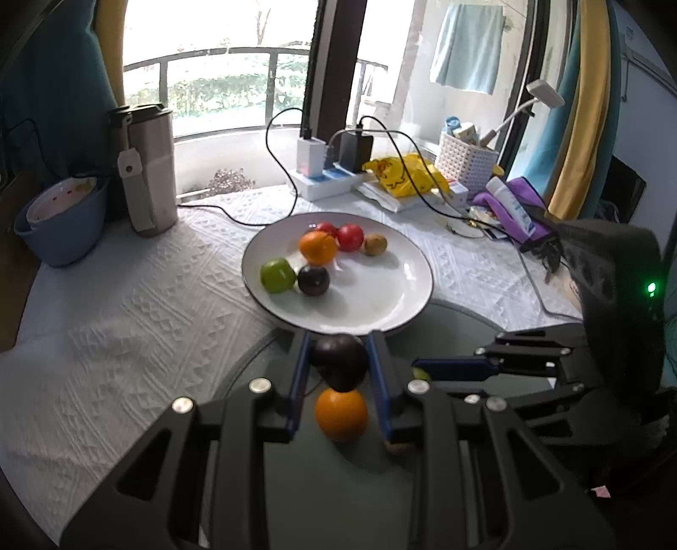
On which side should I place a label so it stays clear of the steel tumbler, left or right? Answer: right
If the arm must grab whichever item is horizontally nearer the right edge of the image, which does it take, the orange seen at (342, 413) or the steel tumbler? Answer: the orange
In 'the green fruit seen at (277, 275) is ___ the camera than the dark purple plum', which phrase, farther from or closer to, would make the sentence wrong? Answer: closer to
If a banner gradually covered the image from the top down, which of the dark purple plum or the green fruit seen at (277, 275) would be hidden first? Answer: the green fruit
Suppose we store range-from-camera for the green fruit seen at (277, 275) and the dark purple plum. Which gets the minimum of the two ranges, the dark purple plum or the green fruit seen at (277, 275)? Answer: the dark purple plum
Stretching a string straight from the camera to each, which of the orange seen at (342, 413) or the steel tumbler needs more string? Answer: the steel tumbler
